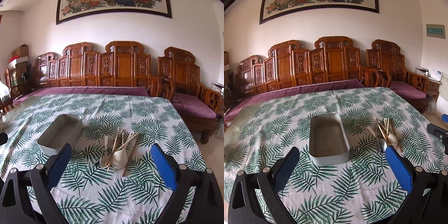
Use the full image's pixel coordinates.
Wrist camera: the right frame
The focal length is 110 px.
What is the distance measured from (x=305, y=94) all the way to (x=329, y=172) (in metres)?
0.612

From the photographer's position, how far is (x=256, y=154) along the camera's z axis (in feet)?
1.048

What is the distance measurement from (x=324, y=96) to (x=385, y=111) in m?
0.412

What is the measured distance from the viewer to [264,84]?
1.274 m

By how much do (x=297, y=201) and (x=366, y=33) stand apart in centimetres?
178.9

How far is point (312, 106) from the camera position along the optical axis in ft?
2.022

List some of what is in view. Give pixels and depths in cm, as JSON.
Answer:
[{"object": "leaf-patterned tablecloth", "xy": [308, 181], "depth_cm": 25.5}, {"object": "empty grey metal tray", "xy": [328, 137], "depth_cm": 40.1}]

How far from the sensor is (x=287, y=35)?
42.57 inches

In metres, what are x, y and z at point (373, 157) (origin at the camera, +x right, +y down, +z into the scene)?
(0.124, 0.150, 0.313)

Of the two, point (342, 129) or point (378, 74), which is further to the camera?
point (378, 74)

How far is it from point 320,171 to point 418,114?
1.996ft

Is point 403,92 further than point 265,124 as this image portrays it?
Yes

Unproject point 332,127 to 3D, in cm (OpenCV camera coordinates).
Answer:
(-1.7, 6.6, 44.5)

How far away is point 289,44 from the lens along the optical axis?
1131 mm

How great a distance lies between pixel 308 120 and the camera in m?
0.503

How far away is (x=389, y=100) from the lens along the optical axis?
64.8 cm

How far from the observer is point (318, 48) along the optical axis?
122.4 centimetres

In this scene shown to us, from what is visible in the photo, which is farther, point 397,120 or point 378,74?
point 378,74
